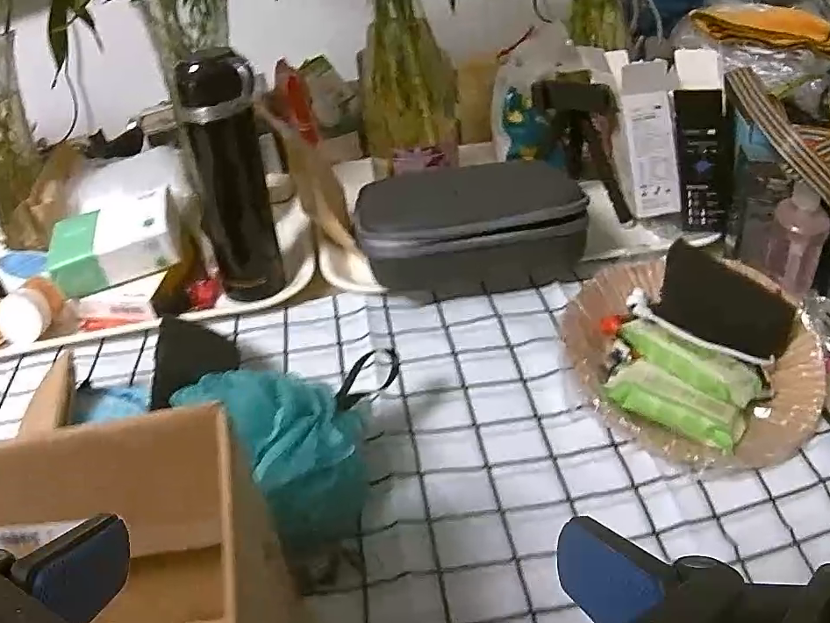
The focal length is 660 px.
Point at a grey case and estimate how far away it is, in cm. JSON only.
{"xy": [470, 223], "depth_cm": 52.9}
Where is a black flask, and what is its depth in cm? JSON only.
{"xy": [229, 183], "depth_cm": 56.0}
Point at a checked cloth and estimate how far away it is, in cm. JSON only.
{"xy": [488, 455], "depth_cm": 44.3}
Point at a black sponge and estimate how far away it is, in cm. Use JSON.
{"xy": [191, 354], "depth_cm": 51.4}
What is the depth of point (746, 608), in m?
0.073
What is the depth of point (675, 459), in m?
0.398
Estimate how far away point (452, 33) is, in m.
1.076
